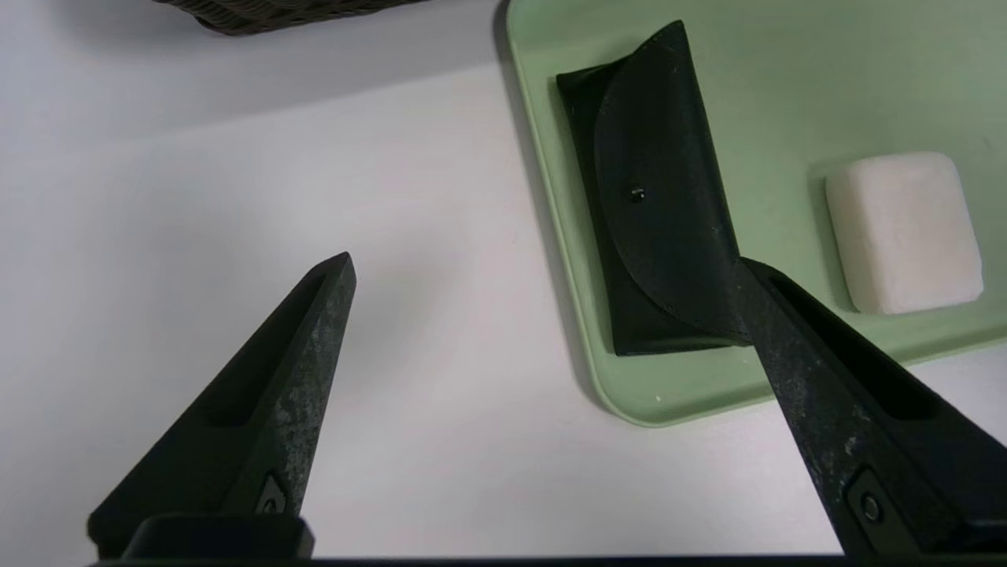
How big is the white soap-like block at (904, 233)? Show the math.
True span ≈ 8.4 cm
Endpoints: (887, 155), (922, 309)
Span in the image = √((922 − 887)² + (309 − 155)²) = 158 px
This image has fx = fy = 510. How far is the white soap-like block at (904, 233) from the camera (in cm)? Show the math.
Distance = focal length × true span ÷ span in the image = 510 × 8.4 ÷ 158 = 27.1 cm
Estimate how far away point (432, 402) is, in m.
0.277
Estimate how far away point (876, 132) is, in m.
0.303
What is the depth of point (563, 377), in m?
0.281
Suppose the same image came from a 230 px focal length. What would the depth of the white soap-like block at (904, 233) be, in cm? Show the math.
Distance = focal length × true span ÷ span in the image = 230 × 8.4 ÷ 158 = 12.2 cm
